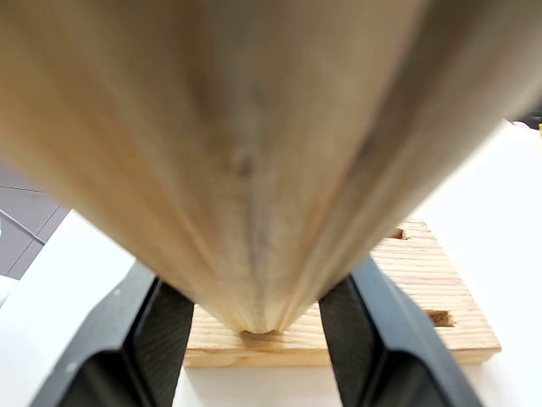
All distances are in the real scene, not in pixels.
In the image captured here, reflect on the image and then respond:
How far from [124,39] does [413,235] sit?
0.20m

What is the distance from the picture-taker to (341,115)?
0.125 ft

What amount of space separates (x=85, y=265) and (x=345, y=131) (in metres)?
0.23

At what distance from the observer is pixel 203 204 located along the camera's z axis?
1.90 inches

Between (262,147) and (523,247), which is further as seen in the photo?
(523,247)

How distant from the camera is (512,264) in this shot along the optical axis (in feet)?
0.82

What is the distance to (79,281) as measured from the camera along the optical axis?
190mm

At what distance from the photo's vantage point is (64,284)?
0.614 ft

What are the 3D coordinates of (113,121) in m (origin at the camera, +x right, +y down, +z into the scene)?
(-0.022, -0.014, 0.037)

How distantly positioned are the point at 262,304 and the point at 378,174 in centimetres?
4.9

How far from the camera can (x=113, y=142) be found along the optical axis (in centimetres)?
3.9

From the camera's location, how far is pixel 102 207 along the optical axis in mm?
48

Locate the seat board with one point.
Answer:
[464,337]

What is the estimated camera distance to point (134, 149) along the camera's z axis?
0.04 m

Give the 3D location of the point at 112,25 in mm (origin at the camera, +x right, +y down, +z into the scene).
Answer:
(-19, -24, 31)

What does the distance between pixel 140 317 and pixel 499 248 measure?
339 millimetres

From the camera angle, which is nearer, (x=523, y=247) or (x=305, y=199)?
(x=305, y=199)

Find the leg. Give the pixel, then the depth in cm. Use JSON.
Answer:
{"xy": [255, 144], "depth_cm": 4.0}

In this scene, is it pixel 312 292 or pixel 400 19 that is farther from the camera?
pixel 312 292
